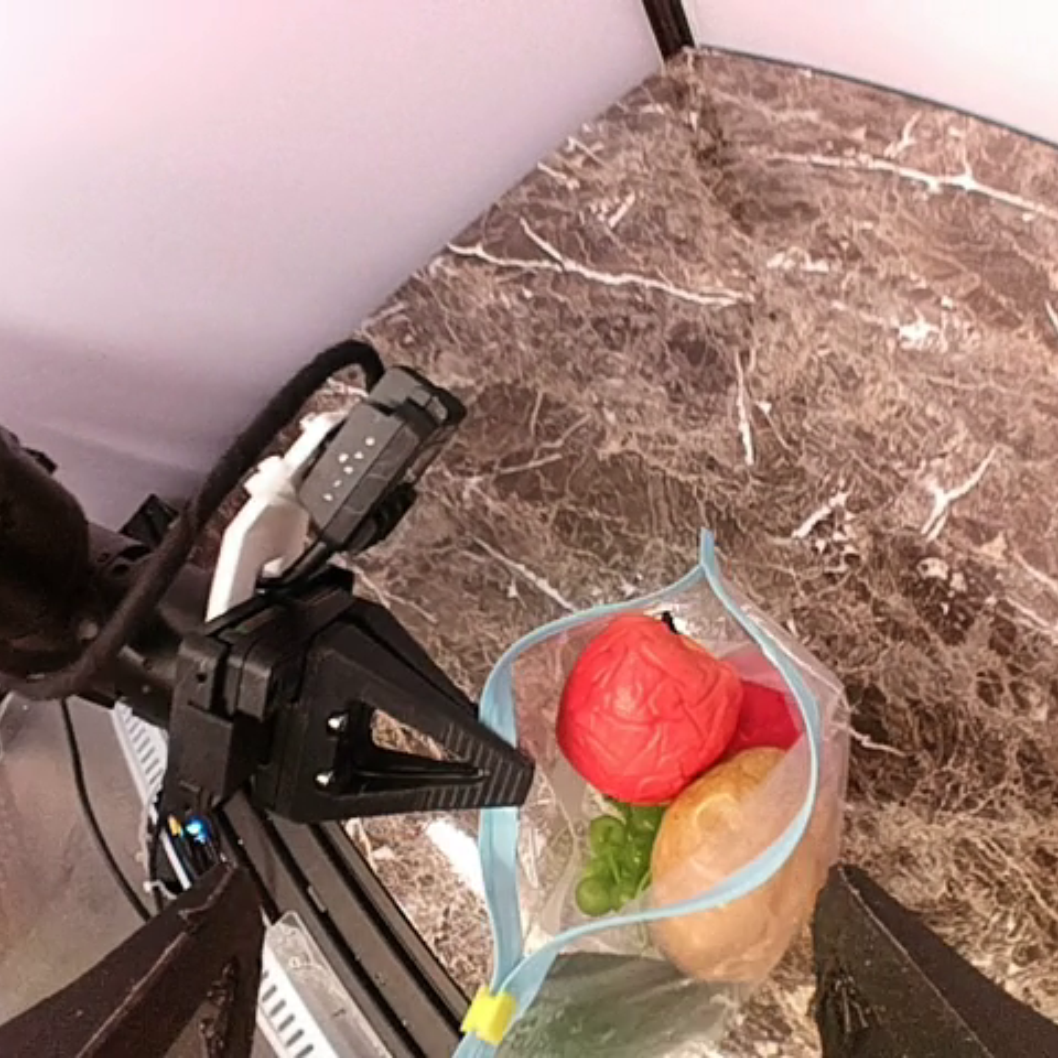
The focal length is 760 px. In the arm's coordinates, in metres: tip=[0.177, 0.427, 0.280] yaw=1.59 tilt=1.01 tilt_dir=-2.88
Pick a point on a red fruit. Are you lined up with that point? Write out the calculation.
Red fruit: pixel (651, 706)
Going straight down, the gripper lands at: (702, 912)
Offset right in the picture ≈ -0.011 m
Offset up in the picture ≈ 0.067 m
Picture right, in the arm's axes = (cos(yaw), sin(yaw)) = (cos(1.59), sin(1.59)) = (-0.019, 1.000)
Picture up, in the arm's axes = (-sin(yaw), cos(yaw)) = (-1.000, -0.019)
Move = offset right × picture right + offset up × picture up = -0.011 × (-0.019, 1.000) + 0.067 × (-1.000, -0.019) = (-0.067, -0.012) m
New position = tip + move = (0.177, 0.427) + (-0.067, -0.012) = (0.110, 0.415) m
Distance to move = √((-0.067)² + (-0.012)²) = 0.068 m
Lined up (within 0.02 m)? 0.068 ≥ 0.02, so no
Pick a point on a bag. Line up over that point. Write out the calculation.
Bag: pixel (640, 948)
Going straight down, the gripper lands at: (702, 912)
Offset right in the picture ≈ -0.019 m
Offset up in the picture ≈ -0.011 m
Picture right, in the arm's axes = (cos(yaw), sin(yaw)) = (cos(1.59), sin(1.59)) = (-0.019, 1.000)
Picture up, in the arm's axes = (-sin(yaw), cos(yaw)) = (-1.000, -0.019)
Move = offset right × picture right + offset up × picture up = -0.019 × (-0.019, 1.000) + (-0.011) × (-1.000, -0.019) = (0.011, -0.019) m
New position = tip + move = (0.177, 0.427) + (0.011, -0.019) = (0.188, 0.408) m
Distance to move = √(0.011² + (-0.019)²) = 0.022 m
Lined up before the move (within 0.02 m)? 0.022 ≥ 0.02, so no
